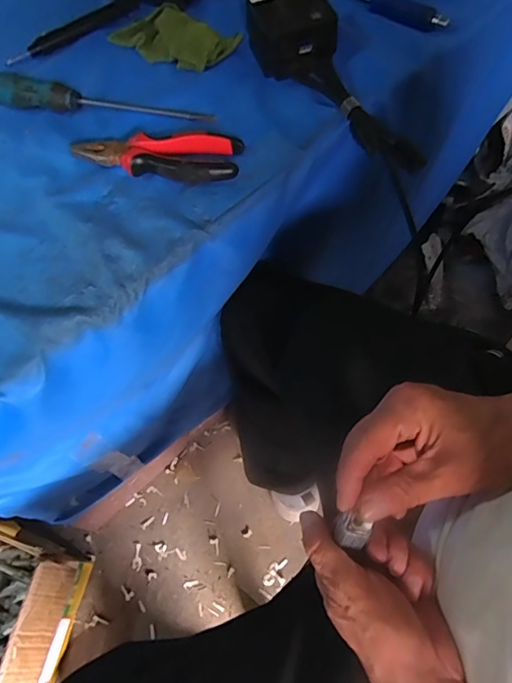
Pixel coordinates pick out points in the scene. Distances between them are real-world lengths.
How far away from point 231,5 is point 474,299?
2.255 feet

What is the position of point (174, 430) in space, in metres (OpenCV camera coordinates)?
(-0.134, 0.147, 0.755)

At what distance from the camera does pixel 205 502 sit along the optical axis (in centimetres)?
90.2

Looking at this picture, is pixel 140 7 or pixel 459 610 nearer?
pixel 459 610

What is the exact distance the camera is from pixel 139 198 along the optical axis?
1.344 feet

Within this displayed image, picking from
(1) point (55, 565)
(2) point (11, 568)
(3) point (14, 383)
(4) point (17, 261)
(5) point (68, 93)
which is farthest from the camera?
(2) point (11, 568)

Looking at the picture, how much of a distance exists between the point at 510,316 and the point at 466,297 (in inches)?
3.41

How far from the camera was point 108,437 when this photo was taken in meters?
0.615

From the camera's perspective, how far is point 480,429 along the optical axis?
0.275 meters

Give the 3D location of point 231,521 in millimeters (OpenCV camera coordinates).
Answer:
(-48, 345, 885)

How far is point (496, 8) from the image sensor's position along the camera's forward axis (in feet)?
1.703

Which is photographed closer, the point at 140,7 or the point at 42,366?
the point at 42,366

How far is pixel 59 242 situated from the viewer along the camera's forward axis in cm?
39.3

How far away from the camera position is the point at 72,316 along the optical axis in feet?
1.156

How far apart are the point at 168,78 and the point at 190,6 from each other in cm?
12.8

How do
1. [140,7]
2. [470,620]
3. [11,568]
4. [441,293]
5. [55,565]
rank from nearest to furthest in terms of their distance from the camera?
[470,620] → [140,7] → [55,565] → [11,568] → [441,293]

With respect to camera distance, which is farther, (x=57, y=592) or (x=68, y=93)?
(x=57, y=592)

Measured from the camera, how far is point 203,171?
0.398 metres

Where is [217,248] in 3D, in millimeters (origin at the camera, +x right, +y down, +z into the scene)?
(-35, -84, 412)

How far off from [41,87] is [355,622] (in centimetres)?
53.2

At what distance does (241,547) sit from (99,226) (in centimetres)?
68.5

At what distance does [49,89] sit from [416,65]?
0.368m

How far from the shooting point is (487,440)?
27.3cm
